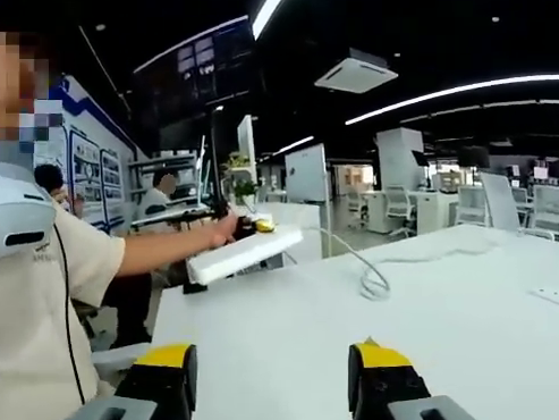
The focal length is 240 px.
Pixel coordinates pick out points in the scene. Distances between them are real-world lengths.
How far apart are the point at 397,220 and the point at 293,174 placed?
2.207m

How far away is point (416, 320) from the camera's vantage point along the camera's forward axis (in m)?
0.260

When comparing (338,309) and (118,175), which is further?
(118,175)

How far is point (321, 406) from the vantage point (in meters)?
0.148

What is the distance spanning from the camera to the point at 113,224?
2978 mm

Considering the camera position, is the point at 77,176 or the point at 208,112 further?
the point at 77,176

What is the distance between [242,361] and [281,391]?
0.210 ft

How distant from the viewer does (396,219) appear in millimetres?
3910

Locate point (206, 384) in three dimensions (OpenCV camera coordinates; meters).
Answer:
(-0.071, 0.168, 0.180)

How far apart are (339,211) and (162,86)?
4949 millimetres

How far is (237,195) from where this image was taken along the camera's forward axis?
3153 mm

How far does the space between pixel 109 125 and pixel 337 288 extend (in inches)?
162.76

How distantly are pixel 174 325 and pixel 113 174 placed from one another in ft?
13.030

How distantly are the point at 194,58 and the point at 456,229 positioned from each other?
119.2cm

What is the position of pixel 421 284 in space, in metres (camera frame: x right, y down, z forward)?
(0.265, 0.130, 0.373)

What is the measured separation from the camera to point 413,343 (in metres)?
0.215

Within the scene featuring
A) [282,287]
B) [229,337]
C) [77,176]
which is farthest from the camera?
[77,176]

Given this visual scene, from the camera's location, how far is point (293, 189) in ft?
9.924

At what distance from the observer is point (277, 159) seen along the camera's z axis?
593.8 centimetres

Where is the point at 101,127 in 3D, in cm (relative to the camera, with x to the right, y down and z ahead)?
(-255.0, -129.9, 263.5)

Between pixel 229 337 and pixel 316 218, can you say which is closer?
pixel 229 337

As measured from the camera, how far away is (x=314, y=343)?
0.247 meters

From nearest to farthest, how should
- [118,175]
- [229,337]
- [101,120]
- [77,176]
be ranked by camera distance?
1. [229,337]
2. [77,176]
3. [101,120]
4. [118,175]
